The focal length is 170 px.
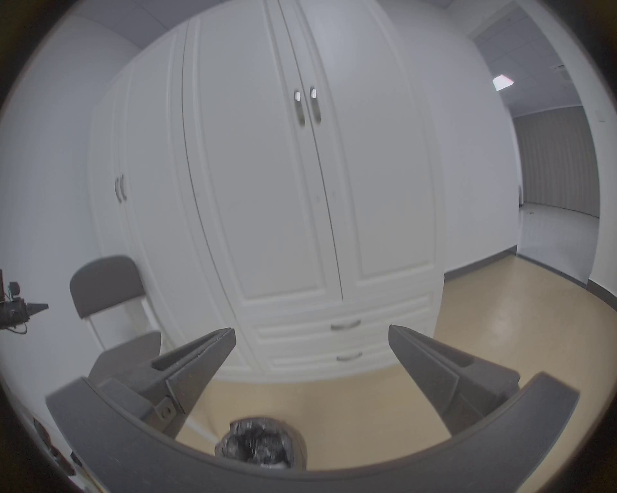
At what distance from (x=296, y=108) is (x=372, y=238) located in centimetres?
44.0

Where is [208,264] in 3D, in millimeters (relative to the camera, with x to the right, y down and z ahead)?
(-339, 61, 513)

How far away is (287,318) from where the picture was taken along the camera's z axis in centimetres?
55.8

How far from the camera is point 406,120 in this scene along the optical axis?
0.38 m

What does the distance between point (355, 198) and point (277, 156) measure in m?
0.25

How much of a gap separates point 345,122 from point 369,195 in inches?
8.64

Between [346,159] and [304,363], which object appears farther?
[304,363]

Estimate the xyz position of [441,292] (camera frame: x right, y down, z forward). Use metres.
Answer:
(0.517, 0.175, 0.529)

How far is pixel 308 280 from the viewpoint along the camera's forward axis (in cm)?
52.0

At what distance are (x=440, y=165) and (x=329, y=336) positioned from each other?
709 mm

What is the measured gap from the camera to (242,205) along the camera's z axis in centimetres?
46.1

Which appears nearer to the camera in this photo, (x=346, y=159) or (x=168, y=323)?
(x=346, y=159)

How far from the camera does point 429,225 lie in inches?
18.32

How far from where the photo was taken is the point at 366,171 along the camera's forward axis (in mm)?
431

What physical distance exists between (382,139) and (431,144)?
0.569 ft

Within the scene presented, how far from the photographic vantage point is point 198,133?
397 mm

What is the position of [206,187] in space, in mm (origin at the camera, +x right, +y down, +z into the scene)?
(-313, -182, 446)

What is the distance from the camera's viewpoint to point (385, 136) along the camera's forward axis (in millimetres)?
399

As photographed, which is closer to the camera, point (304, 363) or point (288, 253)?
point (288, 253)

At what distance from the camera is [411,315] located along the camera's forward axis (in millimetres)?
553

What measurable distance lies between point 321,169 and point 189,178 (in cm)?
41.6
